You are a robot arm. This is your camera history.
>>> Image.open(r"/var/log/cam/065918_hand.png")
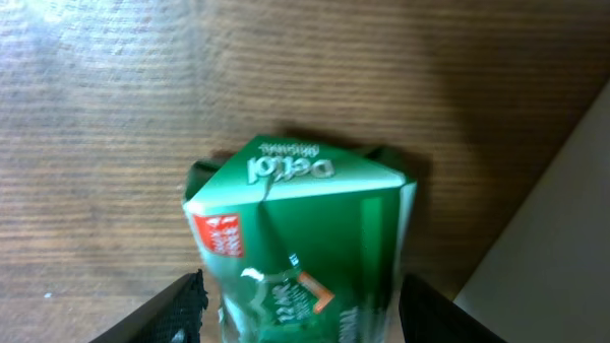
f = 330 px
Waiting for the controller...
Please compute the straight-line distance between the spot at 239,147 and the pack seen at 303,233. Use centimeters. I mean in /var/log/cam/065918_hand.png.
approximately 3.5 centimeters
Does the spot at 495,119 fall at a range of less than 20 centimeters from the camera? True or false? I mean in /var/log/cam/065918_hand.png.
true
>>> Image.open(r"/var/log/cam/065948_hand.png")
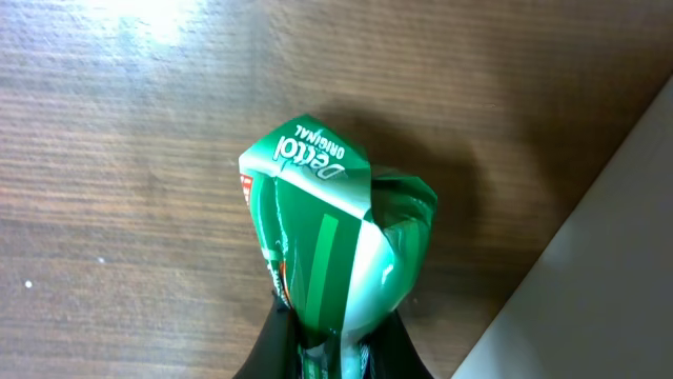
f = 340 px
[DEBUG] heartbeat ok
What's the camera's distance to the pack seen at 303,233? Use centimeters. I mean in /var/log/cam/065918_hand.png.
approximately 7.9 centimeters
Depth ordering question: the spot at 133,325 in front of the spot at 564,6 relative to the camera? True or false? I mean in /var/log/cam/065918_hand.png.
true
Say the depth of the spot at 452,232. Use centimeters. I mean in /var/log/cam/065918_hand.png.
approximately 12.0 centimeters
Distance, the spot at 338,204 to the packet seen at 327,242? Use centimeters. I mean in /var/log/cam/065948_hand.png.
approximately 0.8 centimeters
